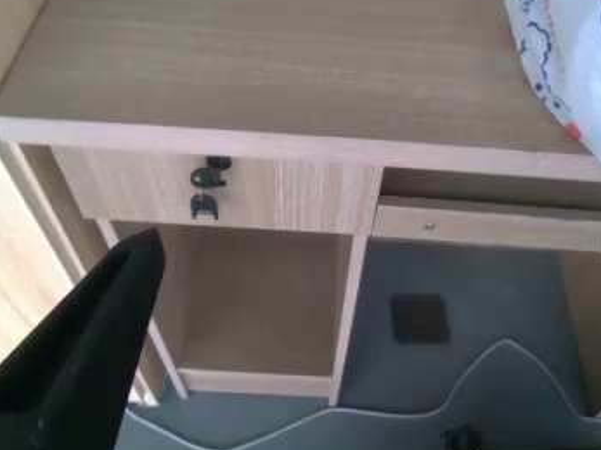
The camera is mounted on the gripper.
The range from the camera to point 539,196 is 52.3 cm.
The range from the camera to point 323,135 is 43.8 cm.
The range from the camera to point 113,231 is 58.5 cm.
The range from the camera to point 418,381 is 102.3 cm.
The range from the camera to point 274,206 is 51.7 cm.
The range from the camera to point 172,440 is 95.2 cm.
